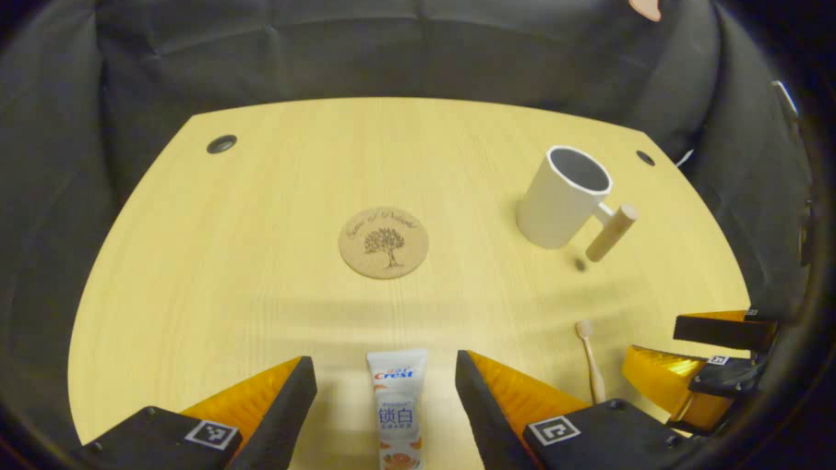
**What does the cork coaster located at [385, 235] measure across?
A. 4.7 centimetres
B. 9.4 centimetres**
B

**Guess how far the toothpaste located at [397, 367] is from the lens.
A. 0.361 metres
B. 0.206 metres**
B

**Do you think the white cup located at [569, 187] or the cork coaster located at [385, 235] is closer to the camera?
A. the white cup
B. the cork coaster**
A

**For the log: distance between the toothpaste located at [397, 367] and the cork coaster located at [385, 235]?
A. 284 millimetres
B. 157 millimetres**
B

